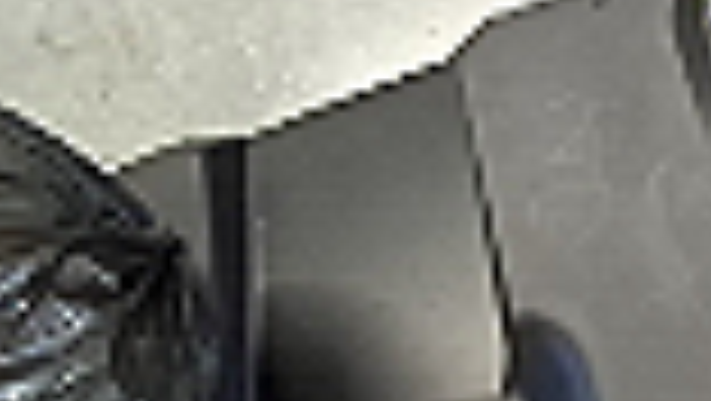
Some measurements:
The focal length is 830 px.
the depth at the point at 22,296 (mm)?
331 mm

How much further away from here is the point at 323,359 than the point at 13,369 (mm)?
177 mm

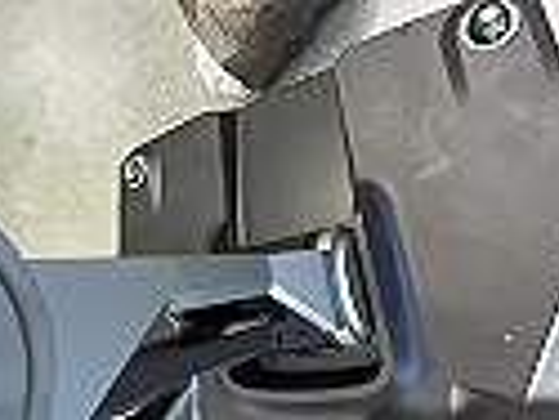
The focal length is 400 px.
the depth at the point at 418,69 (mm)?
464 mm

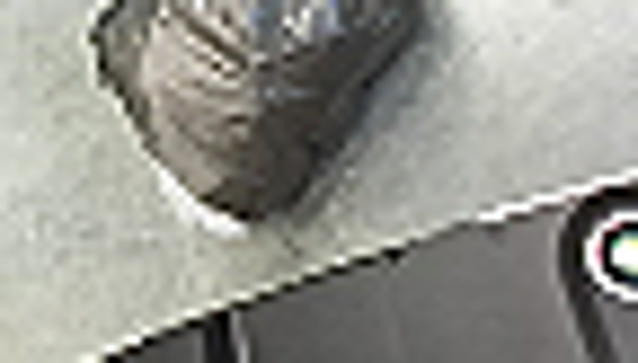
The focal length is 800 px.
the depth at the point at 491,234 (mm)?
585 mm

